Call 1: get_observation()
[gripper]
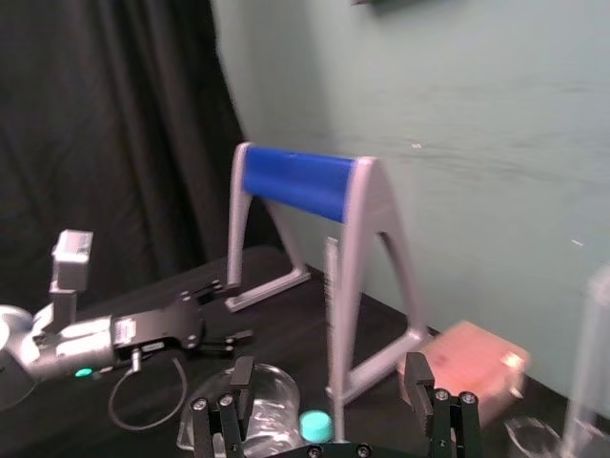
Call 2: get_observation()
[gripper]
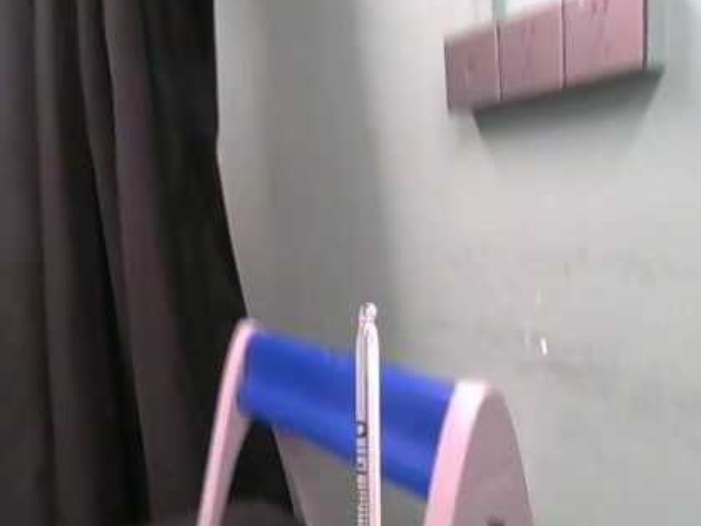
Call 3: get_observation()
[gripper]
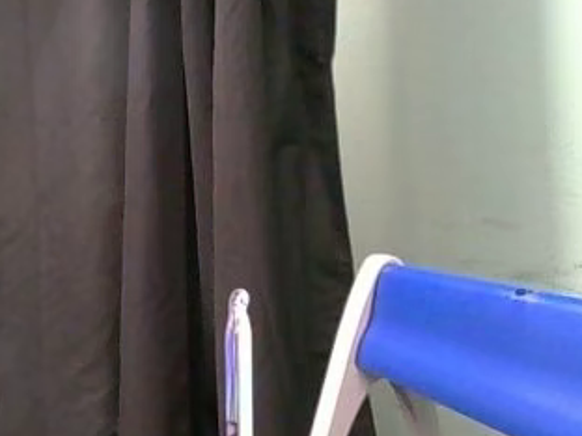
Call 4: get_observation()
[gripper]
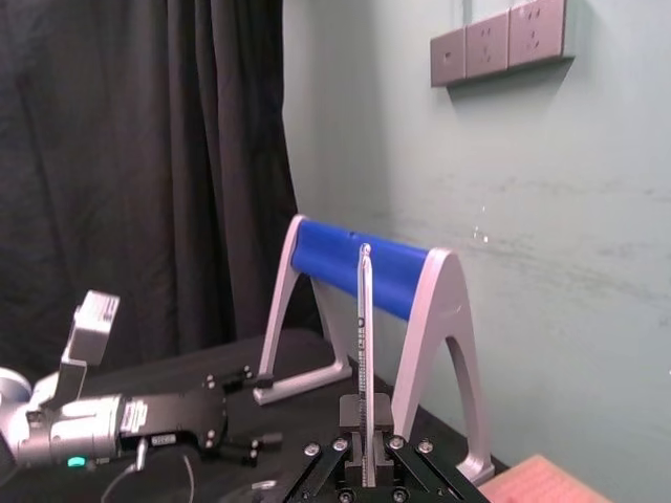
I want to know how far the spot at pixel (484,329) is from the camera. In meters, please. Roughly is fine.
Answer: About 0.82 m.
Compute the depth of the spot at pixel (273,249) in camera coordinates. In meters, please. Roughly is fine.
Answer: About 1.09 m.
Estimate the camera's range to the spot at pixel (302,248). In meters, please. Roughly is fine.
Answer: About 0.57 m.
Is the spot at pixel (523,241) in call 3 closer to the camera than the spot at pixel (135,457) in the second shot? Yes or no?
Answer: Yes.
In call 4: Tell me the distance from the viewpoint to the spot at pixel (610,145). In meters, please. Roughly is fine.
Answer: About 0.57 m.
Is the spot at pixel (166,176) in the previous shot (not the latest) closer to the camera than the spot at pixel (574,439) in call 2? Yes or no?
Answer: No.
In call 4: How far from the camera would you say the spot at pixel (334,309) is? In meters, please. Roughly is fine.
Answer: About 0.67 m.
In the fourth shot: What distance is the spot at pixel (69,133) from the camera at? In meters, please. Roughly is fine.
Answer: About 1.07 m.
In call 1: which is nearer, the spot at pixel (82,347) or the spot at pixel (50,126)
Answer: The spot at pixel (82,347).
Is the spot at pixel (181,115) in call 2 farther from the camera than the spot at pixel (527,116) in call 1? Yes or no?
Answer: Yes.
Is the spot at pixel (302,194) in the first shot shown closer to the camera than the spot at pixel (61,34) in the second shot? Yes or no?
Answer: Yes.
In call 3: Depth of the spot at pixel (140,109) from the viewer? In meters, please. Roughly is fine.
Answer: About 1.00 m.
